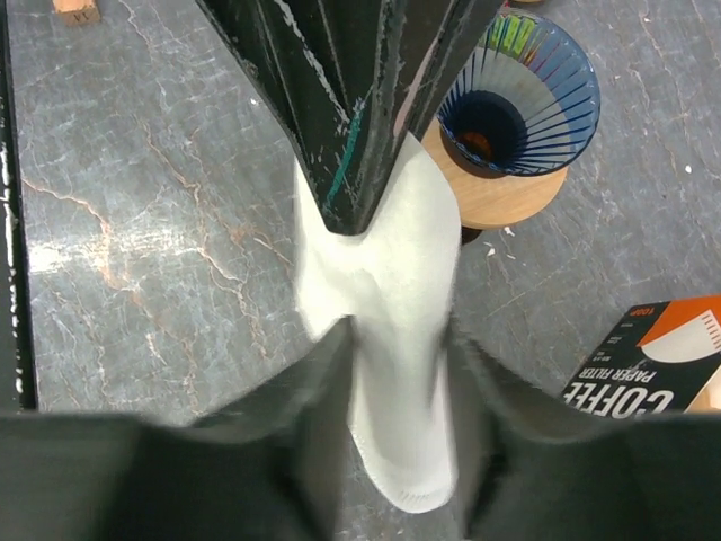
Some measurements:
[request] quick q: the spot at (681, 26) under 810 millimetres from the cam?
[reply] Yes
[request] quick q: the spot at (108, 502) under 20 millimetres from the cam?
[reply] No
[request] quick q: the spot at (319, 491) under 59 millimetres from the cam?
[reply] No
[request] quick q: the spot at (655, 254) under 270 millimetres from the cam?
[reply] No
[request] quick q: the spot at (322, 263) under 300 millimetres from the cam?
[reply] Yes
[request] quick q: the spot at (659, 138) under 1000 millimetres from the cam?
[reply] Yes
